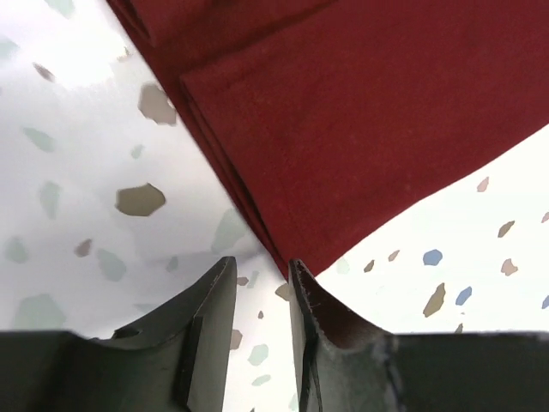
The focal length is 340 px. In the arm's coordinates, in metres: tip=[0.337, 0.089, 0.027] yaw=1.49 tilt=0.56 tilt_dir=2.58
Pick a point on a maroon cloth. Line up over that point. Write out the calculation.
Maroon cloth: at (332, 113)
Spot straight below the gripper: (253, 247)
Gap right in the image: about 0.037 m
Gap up in the image: about 0.063 m
Image right, in the arm's axes = (cos(yaw), sin(yaw)) = (cos(1.49), sin(1.49)) = (0.081, 0.997)
Image up, in the arm's axes = (-sin(yaw), cos(yaw)) = (-0.997, 0.081)
Move = gap right * image right + gap up * image up = 0.037 * (0.081, 0.997) + 0.063 * (-0.997, 0.081) = (-0.060, 0.042) m
Goal = tip + move = (0.337, 0.089) + (-0.060, 0.042) = (0.277, 0.131) m
Length of the move = sqrt((-0.060)^2 + 0.042^2) = 0.073 m
Lined up to begin with (within 0.02 m)? 0.073 >= 0.02, so no
